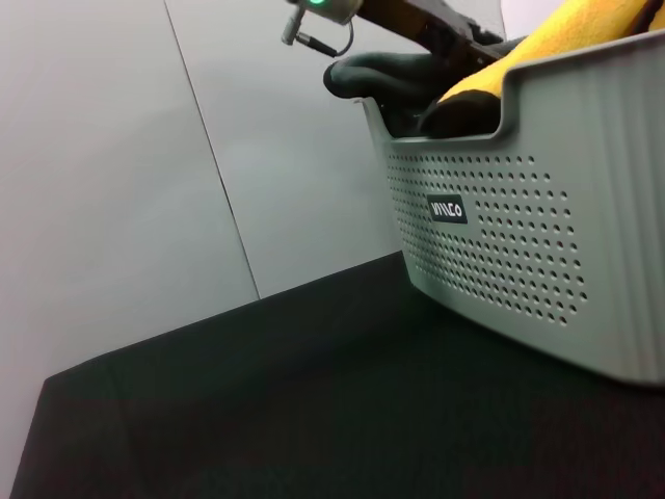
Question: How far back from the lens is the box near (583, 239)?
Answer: Looks like 13.9 in.

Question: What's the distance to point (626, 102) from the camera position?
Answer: Somewhere near 11.9 in.

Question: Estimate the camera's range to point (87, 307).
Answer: Roughly 26.3 in from the viewpoint.

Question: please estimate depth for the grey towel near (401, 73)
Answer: Depth: 21.1 in.

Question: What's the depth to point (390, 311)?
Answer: Somewhere near 23.6 in.

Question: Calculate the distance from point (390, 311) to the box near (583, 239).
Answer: Roughly 10.5 in.

